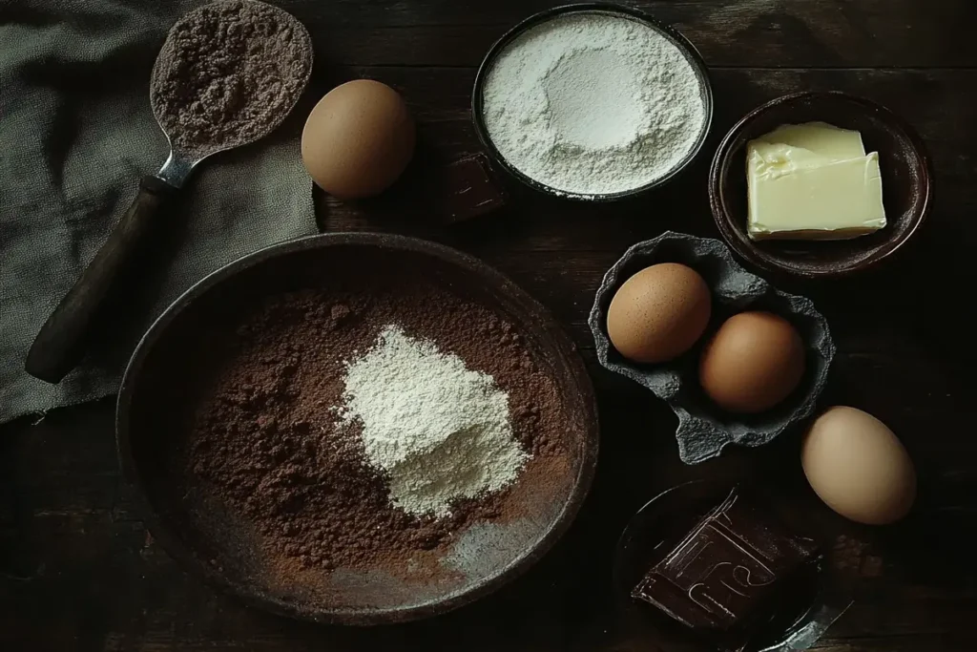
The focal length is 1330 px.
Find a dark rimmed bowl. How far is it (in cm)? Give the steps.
Pixel: (234, 538)
Endpoints: (116, 417), (593, 460)
Apparent span = sqrt((593 - 116)^2 + (460 - 417)^2) = 479 px
True span ≈ 23.5 cm
Depth = focal length * true span / apparent span = 1330 * 23.5 / 479 = 65.3 cm
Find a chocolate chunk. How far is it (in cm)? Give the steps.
Pixel: (727, 569)
Endpoints: (656, 606), (809, 539)
Apparent span = sqrt((809 - 656)^2 + (606 - 539)^2) = 167 px
True span ≈ 8.0 cm
Depth = focal length * true span / apparent span = 1330 * 8.0 / 167 = 63.7 cm
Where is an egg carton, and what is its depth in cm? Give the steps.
Pixel: (684, 369)
Endpoints: (629, 248), (787, 429)
Apparent span = sqrt((787 - 629)^2 + (429 - 248)^2) = 240 px
True span ≈ 11.5 cm
Depth = focal length * true span / apparent span = 1330 * 11.5 / 240 = 63.7 cm
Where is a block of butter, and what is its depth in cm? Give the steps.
Pixel: (813, 184)
Endpoints: (746, 176), (882, 193)
Apparent span = sqrt((882 - 746)^2 + (193 - 176)^2) = 137 px
True span ≈ 6.7 cm
Depth = focal length * true span / apparent span = 1330 * 6.7 / 137 = 65.0 cm
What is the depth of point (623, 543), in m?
0.663
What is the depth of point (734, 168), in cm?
66.6
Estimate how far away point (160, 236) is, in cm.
68.2
